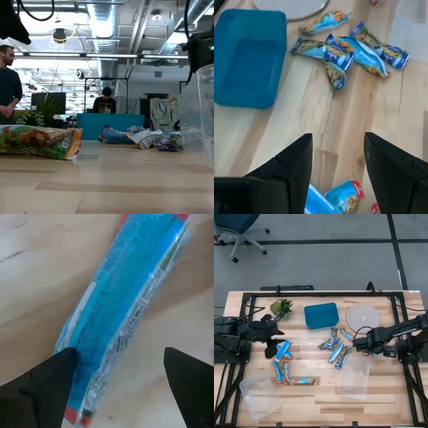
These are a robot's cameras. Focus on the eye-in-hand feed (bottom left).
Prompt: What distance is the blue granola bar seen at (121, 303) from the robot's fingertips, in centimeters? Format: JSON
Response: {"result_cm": 3.0}

